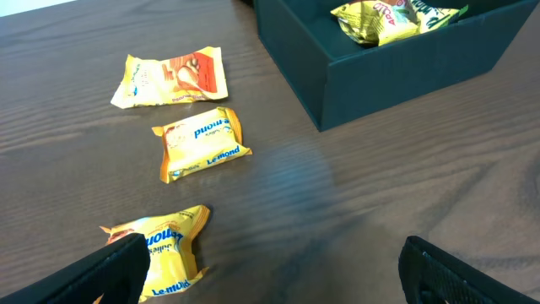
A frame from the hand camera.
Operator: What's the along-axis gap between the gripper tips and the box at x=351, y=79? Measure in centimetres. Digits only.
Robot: 15
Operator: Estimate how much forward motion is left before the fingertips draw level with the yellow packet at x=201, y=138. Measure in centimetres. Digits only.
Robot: 15
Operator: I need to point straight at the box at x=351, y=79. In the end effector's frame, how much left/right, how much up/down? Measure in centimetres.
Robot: 6 right and 3 up
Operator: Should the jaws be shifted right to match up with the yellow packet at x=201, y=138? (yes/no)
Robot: No
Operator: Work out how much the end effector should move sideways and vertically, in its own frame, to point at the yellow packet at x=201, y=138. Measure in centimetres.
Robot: 6 left and 2 down
